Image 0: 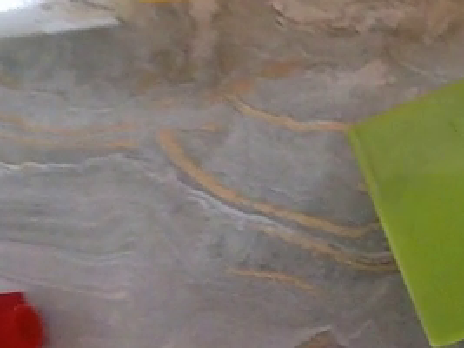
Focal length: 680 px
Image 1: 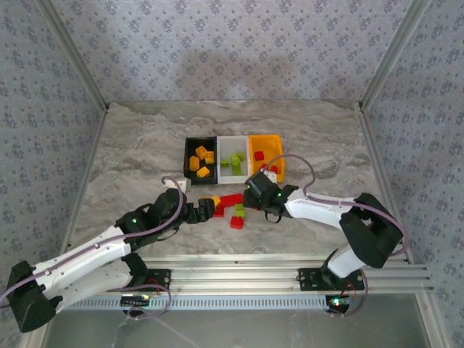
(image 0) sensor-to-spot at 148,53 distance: 13.7 cm
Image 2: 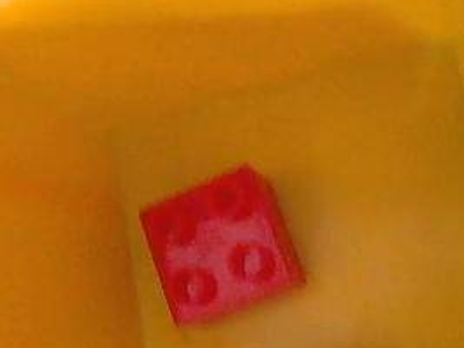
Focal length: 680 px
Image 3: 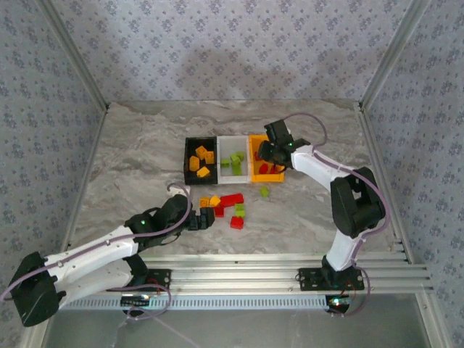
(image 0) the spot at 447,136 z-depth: 8.9 cm
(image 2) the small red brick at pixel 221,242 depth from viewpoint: 16.6 cm
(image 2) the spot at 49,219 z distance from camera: 15.9 cm
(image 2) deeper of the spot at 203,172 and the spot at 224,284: the spot at 203,172
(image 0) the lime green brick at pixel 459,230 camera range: 8.7 cm
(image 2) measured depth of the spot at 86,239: 17.2 cm
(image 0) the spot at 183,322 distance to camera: 12.9 cm
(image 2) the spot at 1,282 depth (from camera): 13.6 cm
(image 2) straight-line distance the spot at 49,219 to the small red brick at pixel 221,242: 4.1 cm
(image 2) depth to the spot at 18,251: 14.5 cm
